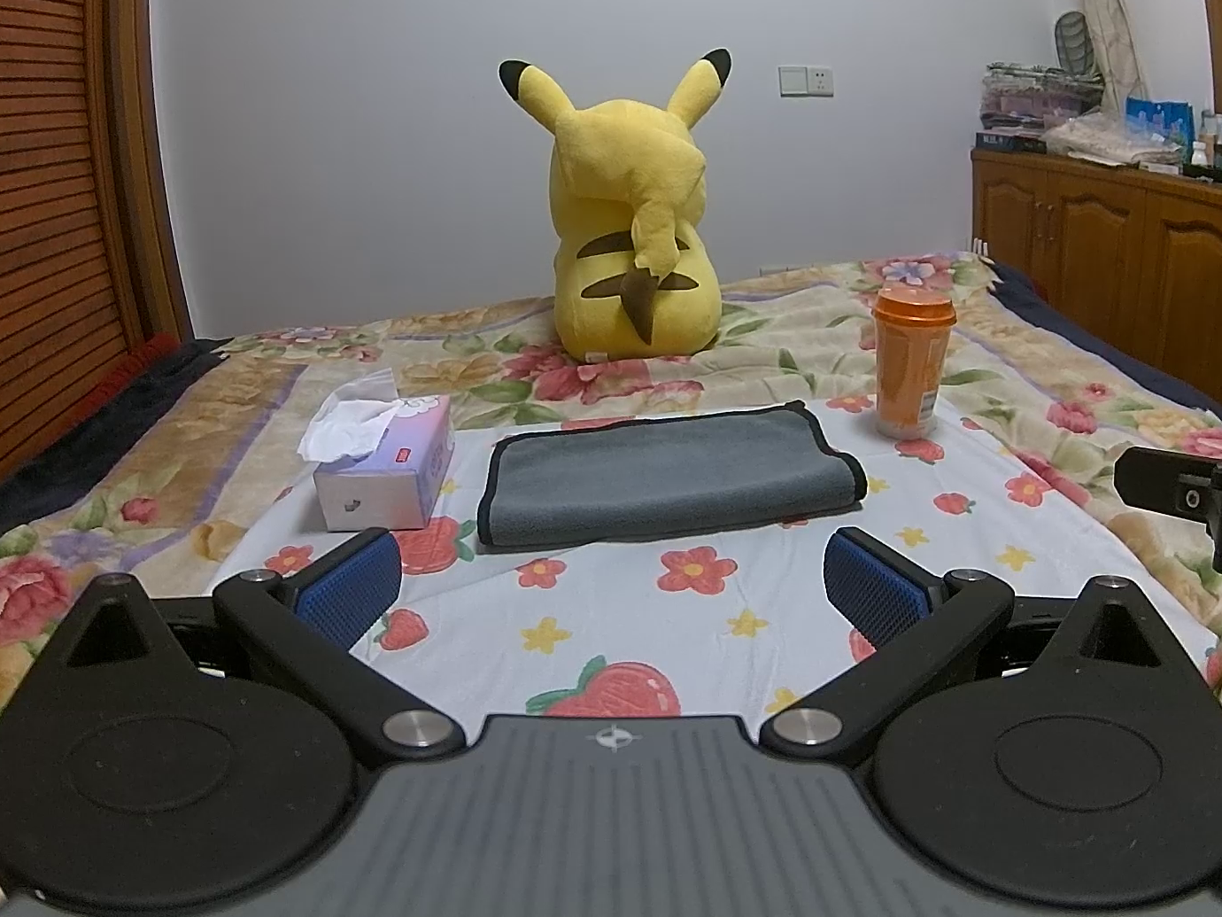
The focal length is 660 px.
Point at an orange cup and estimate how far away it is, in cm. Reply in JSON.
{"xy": [913, 322], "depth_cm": 54.8}
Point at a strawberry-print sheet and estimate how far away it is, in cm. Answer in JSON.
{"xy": [707, 625], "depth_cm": 38.6}
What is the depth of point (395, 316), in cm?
186.6
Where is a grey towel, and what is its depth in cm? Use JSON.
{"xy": [766, 465], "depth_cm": 53.7}
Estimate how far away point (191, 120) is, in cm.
158.2
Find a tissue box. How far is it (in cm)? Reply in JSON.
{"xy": [391, 485], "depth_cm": 49.1}
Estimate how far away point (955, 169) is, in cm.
185.6
